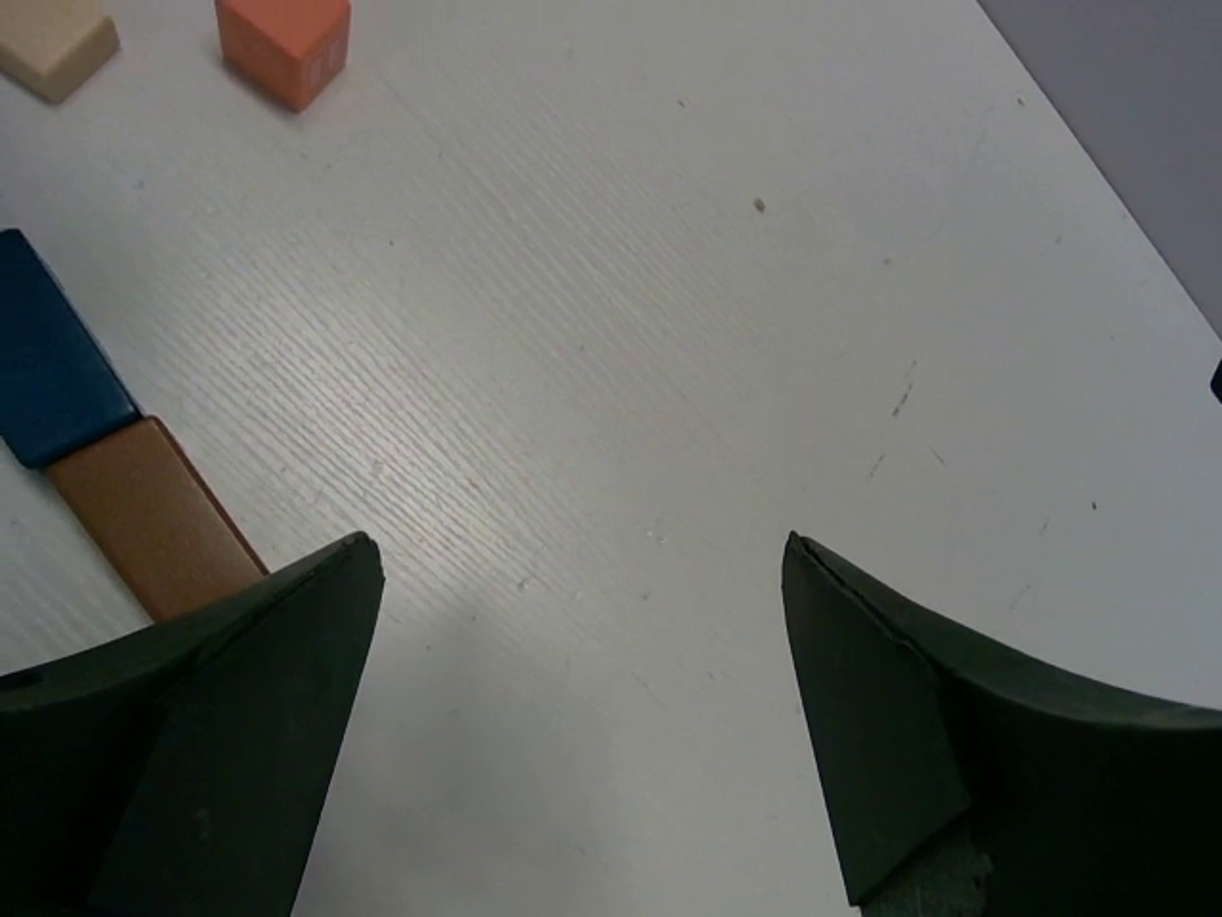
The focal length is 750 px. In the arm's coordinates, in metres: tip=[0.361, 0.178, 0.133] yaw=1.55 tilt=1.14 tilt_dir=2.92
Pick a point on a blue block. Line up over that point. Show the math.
Blue block: at (65, 400)
Going straight down, the gripper lands at: (454, 584)
Gap right in the image ≈ -0.112 m
Gap up in the image ≈ 0.044 m
Image right, in the arm's axes = (cos(yaw), sin(yaw)) = (cos(1.55), sin(1.55)) = (0.021, 1.000)
Image up, in the arm's axes = (-sin(yaw), cos(yaw)) = (-1.000, 0.021)
Move = gap right × image right + gap up × image up = -0.112 × (0.021, 1.000) + 0.044 × (-1.000, 0.021) = (-0.046, -0.111) m
Goal = tip + move = (0.361, 0.178) + (-0.046, -0.111) = (0.315, 0.067) m
Length of the move = √((-0.046)² + (-0.111)²) = 0.120 m
Already lined up (within 0.02 m)? 0.120 ≥ 0.02, so no
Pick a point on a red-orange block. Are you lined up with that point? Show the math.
Red-orange block: at (287, 42)
Going straight down, the gripper lands at: (454, 584)
Gap right in the image ≈ -0.069 m
Gap up in the image ≈ 0.164 m
Image right, in the arm's axes = (cos(yaw), sin(yaw)) = (cos(1.55), sin(1.55)) = (0.021, 1.000)
Image up, in the arm's axes = (-sin(yaw), cos(yaw)) = (-1.000, 0.021)
Move = gap right × image right + gap up × image up = -0.069 × (0.021, 1.000) + 0.164 × (-1.000, 0.021) = (-0.165, -0.066) m
Goal = tip + move = (0.361, 0.178) + (-0.165, -0.066) = (0.196, 0.112) m
Length of the move = √((-0.165)² + (-0.066)²) = 0.178 m
Lined up (within 0.02 m)? 0.178 ≥ 0.02, so no
